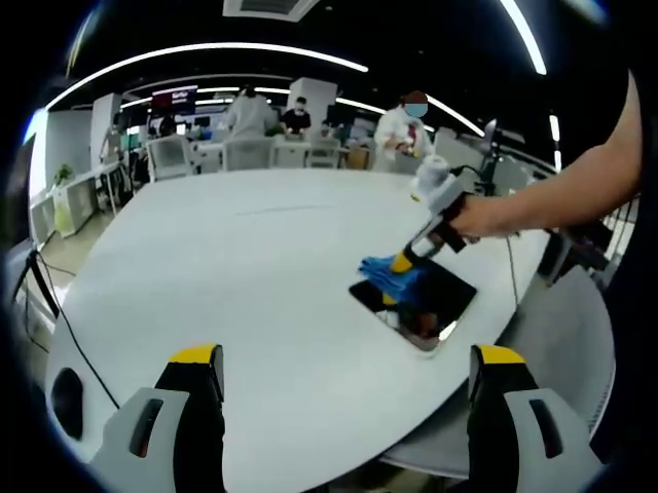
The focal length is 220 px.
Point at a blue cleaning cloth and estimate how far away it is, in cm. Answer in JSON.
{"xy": [401, 285], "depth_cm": 35.0}
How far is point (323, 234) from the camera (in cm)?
50.9
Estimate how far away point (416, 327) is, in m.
0.289
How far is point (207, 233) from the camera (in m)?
0.441
